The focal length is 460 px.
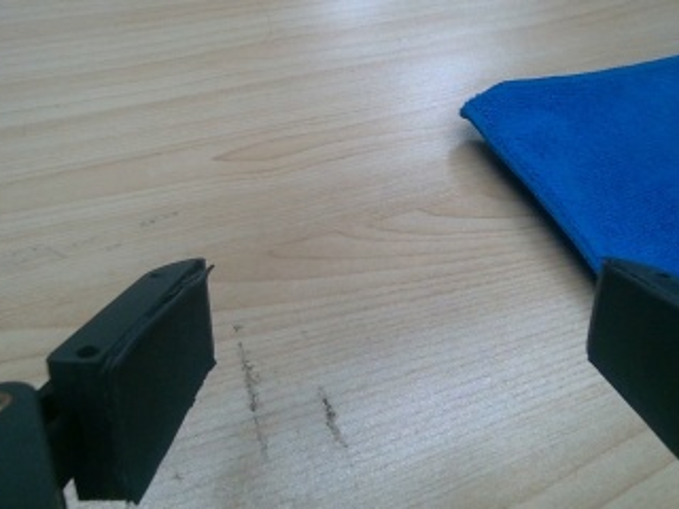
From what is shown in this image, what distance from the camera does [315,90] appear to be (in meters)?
0.229

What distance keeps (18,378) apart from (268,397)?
0.247ft

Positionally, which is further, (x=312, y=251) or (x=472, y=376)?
(x=312, y=251)

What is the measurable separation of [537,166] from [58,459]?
187 millimetres

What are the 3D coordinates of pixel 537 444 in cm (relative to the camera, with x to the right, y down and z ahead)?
(5.9, 5.7, 13.5)

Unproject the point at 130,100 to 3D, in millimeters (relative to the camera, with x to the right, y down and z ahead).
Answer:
(-98, -72, 218)

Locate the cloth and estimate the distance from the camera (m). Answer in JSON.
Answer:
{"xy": [665, 160], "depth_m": 0.210}

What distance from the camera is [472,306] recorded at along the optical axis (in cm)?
16.1

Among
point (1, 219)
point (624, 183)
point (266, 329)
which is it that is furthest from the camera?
point (624, 183)

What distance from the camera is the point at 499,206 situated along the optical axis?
190 millimetres

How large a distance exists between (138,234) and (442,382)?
121 mm

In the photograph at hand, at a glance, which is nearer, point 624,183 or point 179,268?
point 179,268

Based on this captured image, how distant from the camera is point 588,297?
16.6 centimetres

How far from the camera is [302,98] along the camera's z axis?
0.224m

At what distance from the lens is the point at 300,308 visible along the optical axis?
15.8cm

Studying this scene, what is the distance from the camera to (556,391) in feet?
0.475

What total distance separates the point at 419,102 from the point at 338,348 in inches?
5.41

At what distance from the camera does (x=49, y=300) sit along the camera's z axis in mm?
156
